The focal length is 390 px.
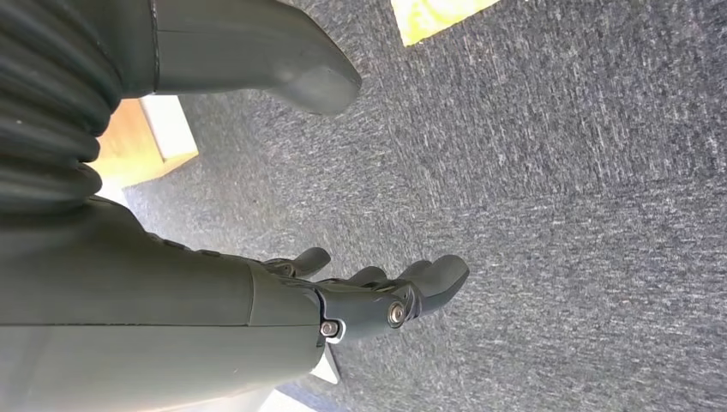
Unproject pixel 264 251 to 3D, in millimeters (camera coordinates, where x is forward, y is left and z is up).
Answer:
(1162, 300, -144)

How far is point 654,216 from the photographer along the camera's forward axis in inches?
20.66

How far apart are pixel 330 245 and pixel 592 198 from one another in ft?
1.934

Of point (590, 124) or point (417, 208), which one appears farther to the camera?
point (417, 208)

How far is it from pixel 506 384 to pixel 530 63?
0.600 m

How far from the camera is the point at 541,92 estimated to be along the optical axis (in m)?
0.566

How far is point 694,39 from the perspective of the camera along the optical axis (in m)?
0.450

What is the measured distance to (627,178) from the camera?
20.94 inches

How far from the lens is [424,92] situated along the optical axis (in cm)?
68.1

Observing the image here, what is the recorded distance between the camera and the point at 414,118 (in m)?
0.710

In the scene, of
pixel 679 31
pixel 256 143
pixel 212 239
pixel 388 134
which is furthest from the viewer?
pixel 212 239

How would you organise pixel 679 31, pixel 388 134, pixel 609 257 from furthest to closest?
1. pixel 388 134
2. pixel 609 257
3. pixel 679 31

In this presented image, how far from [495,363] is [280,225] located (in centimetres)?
63.5

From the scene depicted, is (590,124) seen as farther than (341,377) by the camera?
No

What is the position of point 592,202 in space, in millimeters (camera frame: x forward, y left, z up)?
(567, -341, 2)

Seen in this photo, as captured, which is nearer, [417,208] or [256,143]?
[417,208]

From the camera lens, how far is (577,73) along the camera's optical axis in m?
0.531

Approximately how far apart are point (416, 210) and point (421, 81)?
9.73 inches

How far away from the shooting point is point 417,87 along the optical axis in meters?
0.686

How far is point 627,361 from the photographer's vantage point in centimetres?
60.3

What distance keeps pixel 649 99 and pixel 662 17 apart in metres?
0.097

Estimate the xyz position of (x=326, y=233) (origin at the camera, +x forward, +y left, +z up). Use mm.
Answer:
(957, 93, -71)

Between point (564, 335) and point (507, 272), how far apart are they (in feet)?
0.452
